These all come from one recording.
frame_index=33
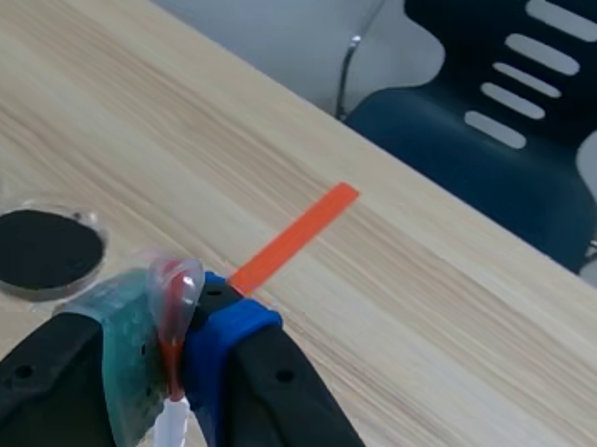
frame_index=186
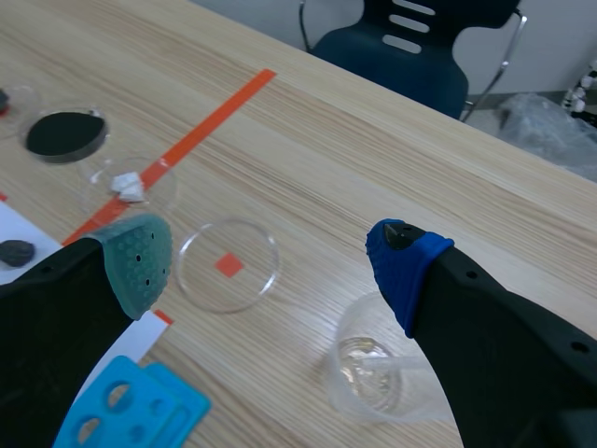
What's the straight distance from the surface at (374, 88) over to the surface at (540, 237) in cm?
Straight line: 26.4cm.
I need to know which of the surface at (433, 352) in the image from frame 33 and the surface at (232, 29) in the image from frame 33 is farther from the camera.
The more distant is the surface at (232, 29) in the image from frame 33.
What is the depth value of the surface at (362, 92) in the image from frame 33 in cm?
About 126.4cm from the camera.
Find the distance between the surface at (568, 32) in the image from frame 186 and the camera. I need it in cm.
124.1cm or so.
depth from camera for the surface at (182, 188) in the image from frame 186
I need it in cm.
Somewhere near 37.5cm.
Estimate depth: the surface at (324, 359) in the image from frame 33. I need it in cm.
About 43.4cm.
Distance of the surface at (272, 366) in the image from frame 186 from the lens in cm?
About 29.3cm.
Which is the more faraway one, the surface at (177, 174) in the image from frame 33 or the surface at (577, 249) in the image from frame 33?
I think the surface at (577, 249) in the image from frame 33.
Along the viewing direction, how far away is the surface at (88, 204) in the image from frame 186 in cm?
It's 35.7cm away.
